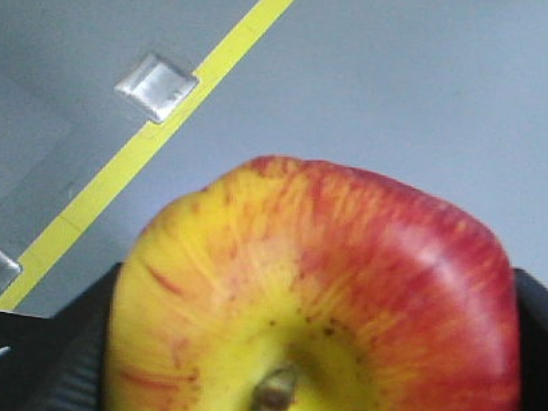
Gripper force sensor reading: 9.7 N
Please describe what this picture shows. The picture shows a close view of a red-and-yellow apple in front of a grey surface marked with a yellow stripe, with dark gripper parts visible at the lower edges.
depth of the surface at (299, 10) relative to the surface at (533, 251), how much more
[cm] 18.8 centimetres
Which is the closer of the two, the surface at (71, 129) or the surface at (300, 194)? The surface at (300, 194)
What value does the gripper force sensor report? 9.7 N
Let me know the depth of the shiny red-and-yellow round apple near (312, 317). [cm] 9.8 centimetres
how far between the surface at (300, 194) and the shiny red-and-yellow round apple near (312, 317)
[cm] 1.9 centimetres
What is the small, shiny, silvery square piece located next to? The yellow stripe
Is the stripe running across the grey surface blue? No, the stripe on the grey surface is yellow.
